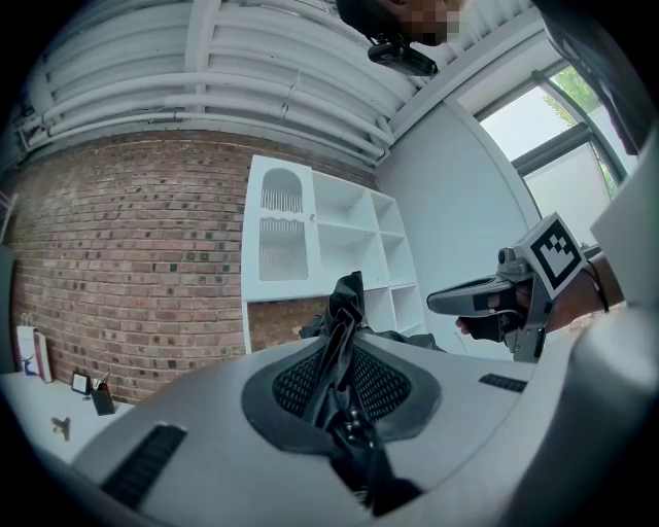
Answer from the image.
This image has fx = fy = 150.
Distance to the spot at pixel (x=441, y=190) exceeds distance to the spot at pixel (x=293, y=323) by how much? In inches, please. A rough figure will do.
11 inches.
State how much farther from the camera the spot at pixel (x=374, y=154) is than the spot at pixel (x=344, y=206). In inches, please. A rough figure will do.
9 inches.
Camera-to-spot at pixel (x=386, y=202) range? In inches, please. A rough figure will do.
43 inches.
Of the spot at pixel (x=290, y=141) and the spot at pixel (x=368, y=229), which sits deeper in the scene?
The spot at pixel (x=290, y=141).
Distance between the spot at pixel (x=368, y=229) and the spot at pixel (x=344, y=206) please
In inches, please. A rough figure will do.
14 inches.
